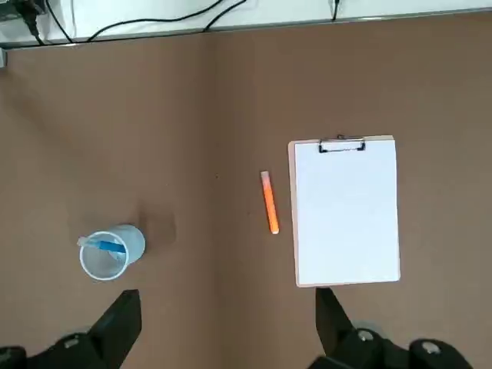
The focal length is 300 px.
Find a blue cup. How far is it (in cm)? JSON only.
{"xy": [131, 242], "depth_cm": 56.7}
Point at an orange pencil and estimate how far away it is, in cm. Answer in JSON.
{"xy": [268, 203], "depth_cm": 62.5}
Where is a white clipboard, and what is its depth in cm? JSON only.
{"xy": [347, 211], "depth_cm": 62.8}
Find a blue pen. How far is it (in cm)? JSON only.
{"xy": [112, 247], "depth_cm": 55.3}
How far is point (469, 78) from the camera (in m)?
0.62
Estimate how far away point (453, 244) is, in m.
0.63
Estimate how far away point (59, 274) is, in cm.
63.3
